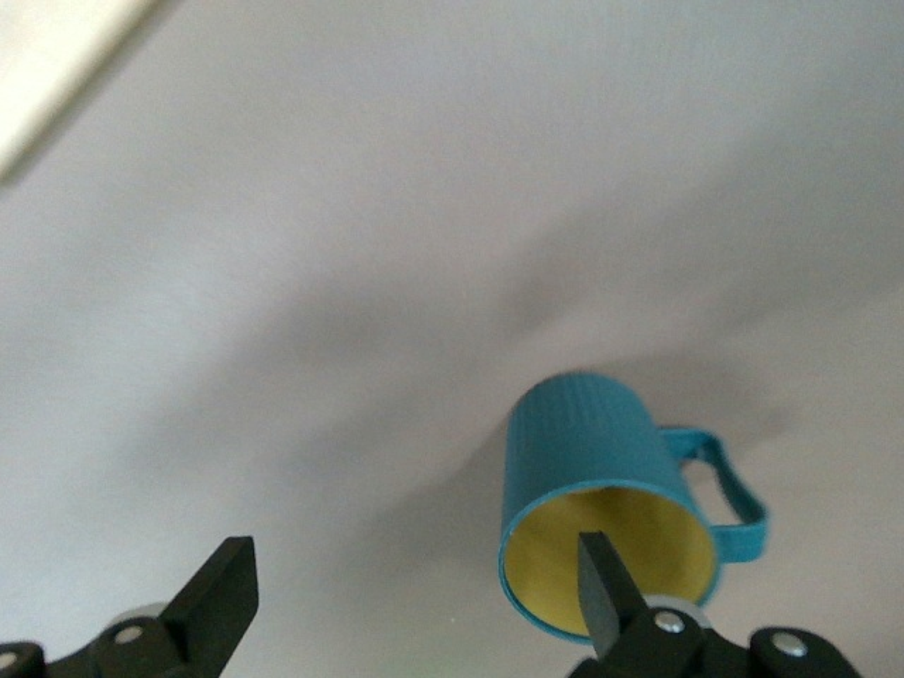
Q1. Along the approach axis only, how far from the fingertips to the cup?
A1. 0.026 meters

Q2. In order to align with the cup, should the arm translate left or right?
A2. right

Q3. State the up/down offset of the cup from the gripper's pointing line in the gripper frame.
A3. 0.013 meters up

